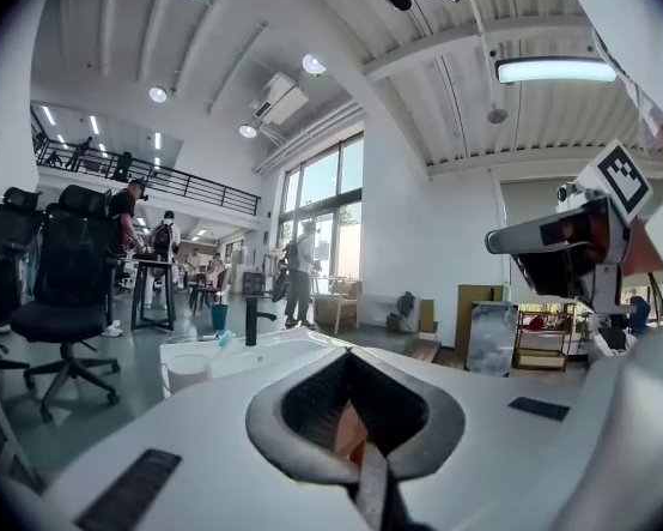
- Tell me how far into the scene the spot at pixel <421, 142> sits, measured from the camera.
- 2.15 meters
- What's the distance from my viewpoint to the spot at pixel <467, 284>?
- 2.26 meters
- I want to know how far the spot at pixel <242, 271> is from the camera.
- 6.41 meters
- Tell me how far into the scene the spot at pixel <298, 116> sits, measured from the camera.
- 4.91 meters
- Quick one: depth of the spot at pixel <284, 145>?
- 5.31 meters
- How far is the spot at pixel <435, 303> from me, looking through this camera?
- 2.56 meters
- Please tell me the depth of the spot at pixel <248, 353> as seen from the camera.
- 0.59 meters
